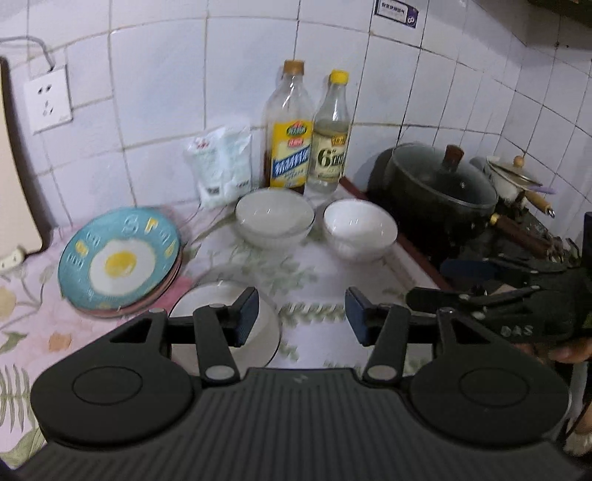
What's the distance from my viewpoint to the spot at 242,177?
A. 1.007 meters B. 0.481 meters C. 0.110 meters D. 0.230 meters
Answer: B
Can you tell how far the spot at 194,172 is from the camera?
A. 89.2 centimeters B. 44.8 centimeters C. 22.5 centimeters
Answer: B
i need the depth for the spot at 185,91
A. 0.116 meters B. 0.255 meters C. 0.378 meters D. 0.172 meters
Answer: C
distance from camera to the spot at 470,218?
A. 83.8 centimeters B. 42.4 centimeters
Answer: B
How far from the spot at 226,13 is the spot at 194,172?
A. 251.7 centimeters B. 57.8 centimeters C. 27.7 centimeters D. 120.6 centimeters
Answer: C
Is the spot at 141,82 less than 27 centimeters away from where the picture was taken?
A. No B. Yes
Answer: A
